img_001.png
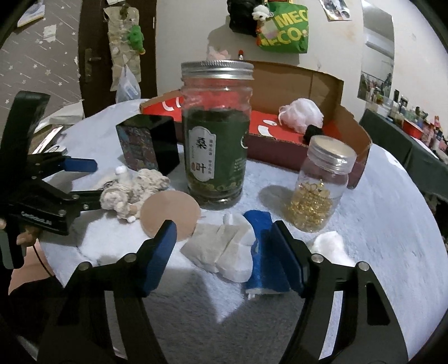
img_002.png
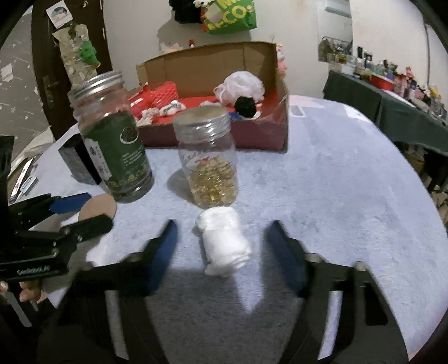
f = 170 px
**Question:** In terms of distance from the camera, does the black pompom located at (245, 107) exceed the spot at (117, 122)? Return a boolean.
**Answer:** True

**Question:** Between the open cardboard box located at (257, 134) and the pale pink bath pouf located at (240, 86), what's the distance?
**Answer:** 16.6 cm.

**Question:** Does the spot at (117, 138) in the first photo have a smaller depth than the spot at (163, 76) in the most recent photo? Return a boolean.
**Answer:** True

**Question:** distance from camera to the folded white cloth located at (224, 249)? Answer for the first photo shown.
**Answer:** 10.9 cm.

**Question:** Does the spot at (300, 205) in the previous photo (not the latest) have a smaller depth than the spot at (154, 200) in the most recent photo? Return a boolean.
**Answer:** True

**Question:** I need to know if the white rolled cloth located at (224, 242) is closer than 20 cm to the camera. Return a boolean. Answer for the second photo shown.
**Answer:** True

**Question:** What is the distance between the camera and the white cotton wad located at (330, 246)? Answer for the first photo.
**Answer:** 10.0 cm.

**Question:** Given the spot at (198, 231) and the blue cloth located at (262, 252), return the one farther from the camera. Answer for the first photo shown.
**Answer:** The spot at (198, 231).

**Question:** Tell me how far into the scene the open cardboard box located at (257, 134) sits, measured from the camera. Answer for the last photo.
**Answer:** 18.2 cm.

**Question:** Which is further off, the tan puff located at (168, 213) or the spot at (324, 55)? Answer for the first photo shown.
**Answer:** The spot at (324, 55).

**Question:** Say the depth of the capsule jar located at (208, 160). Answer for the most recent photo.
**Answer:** 11.6 cm.

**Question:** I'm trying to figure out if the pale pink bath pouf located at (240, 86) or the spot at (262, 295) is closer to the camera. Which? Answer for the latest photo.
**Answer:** The spot at (262, 295).

